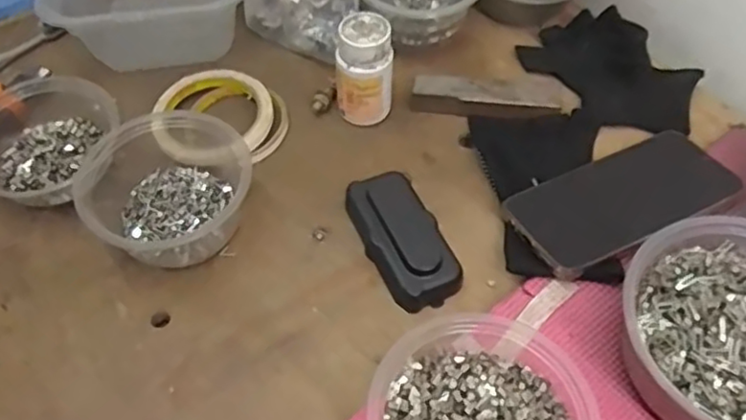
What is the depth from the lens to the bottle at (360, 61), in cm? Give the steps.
Edges: (364, 10), (364, 127)
Physical size across the view ≈ 9.2 cm
Apparent size = 127 − 10 = 117 px
Focal length ≈ 650 px
Distance from the camera = focal length × physical size / apparent size = 650 × 9.2 / 117 = 51.1 cm
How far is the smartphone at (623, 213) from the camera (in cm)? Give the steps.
Edges: (530, 243), (708, 154)
Physical size across the view ≈ 13.8 cm
Apparent size = √((708 − 530)² + (243 − 154)²) = 199 px
Distance from the camera = focal length × physical size / apparent size = 650 × 13.8 / 199 = 45.1 cm
